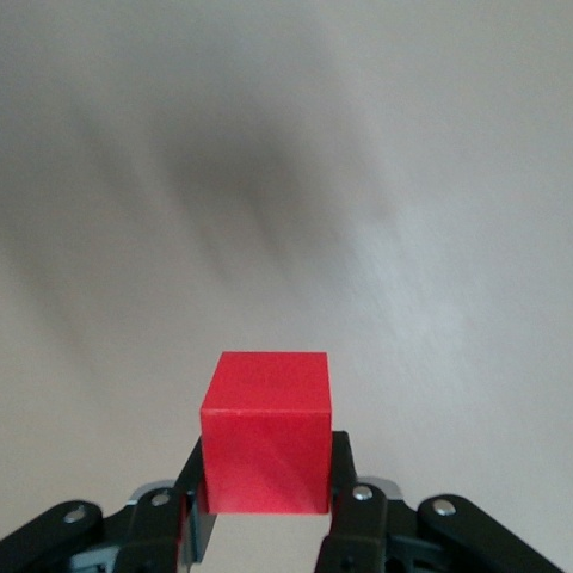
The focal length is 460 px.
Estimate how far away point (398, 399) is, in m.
0.340
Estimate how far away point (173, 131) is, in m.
0.315
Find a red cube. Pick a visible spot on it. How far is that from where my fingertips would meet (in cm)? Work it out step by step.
Where the fingertips would meet: pixel (273, 456), depth ≈ 16.4 cm
Red cube: pixel (267, 411), depth ≈ 11.9 cm
Ahead = object depth - fingertip depth = 11.9 - 16.4 = -4.5 cm
Right of the fingertips ≈ 0.2 cm
Down from the fingertips ≈ -2.8 cm
Straight-line distance = √(ahead² + right² + down²) = √((-4.5)² + 0.2² + (-2.8)²) = 5.3 cm
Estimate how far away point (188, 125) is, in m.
0.314
